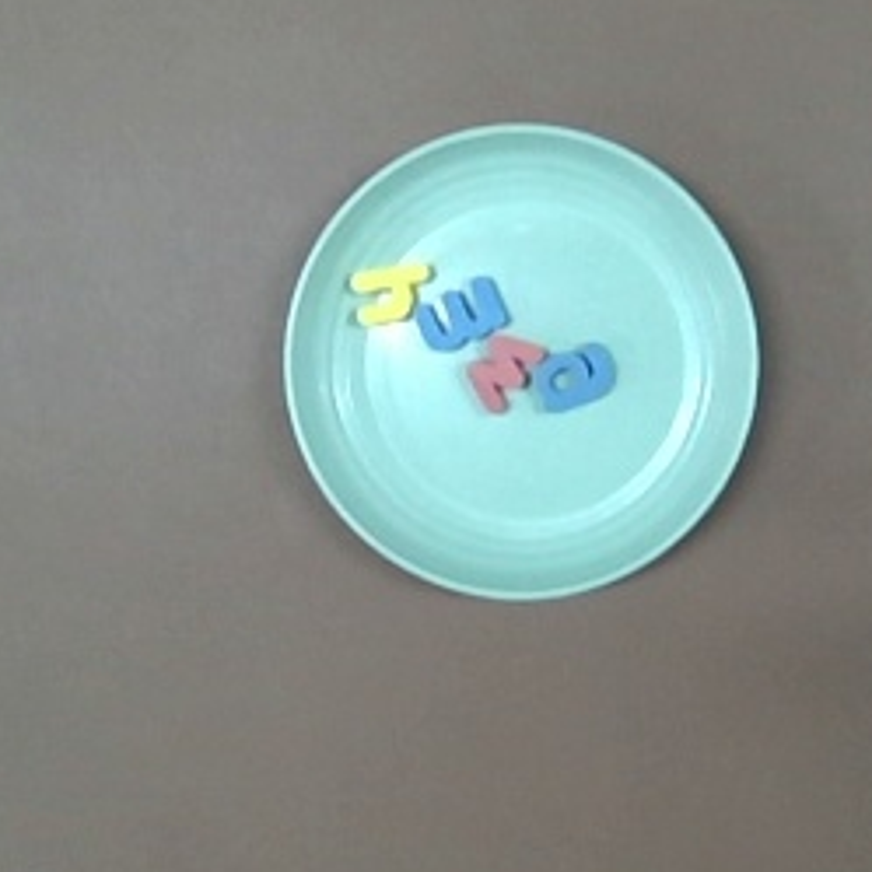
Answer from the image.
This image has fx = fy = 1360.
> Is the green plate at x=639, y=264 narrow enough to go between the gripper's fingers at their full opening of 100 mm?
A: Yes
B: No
B
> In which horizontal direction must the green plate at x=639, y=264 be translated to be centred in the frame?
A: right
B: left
B
